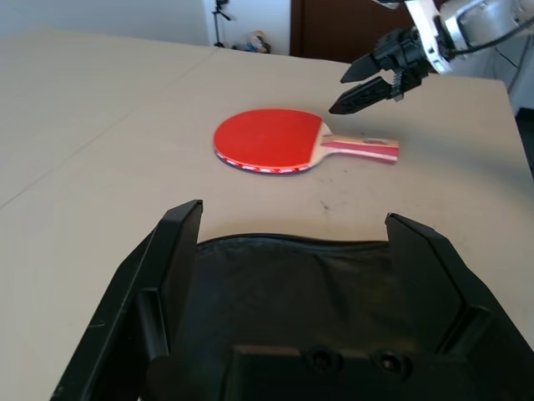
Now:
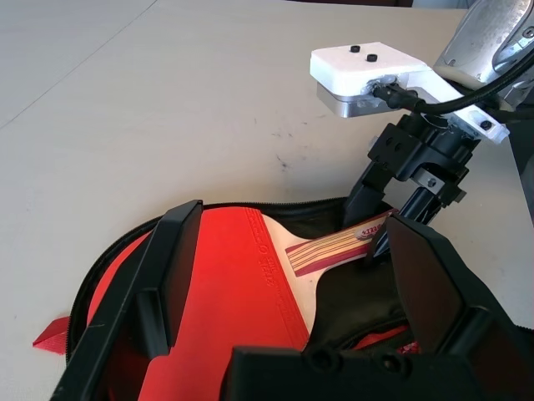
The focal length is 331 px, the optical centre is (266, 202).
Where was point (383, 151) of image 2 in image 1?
moved
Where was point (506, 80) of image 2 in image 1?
moved
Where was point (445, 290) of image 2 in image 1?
on the gripper
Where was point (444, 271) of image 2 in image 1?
on the gripper
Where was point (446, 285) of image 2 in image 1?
on the gripper
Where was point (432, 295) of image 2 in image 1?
on the gripper
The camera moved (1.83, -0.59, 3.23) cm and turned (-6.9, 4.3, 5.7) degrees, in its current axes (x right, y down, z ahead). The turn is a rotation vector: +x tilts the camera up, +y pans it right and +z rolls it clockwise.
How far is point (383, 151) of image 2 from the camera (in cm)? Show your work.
Match in image 1: it moved, so can't triangulate
Estimated depth: about 23.9 cm
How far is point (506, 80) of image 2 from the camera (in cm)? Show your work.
Match in image 1: it moved, so can't triangulate
Estimated depth: about 17.1 cm
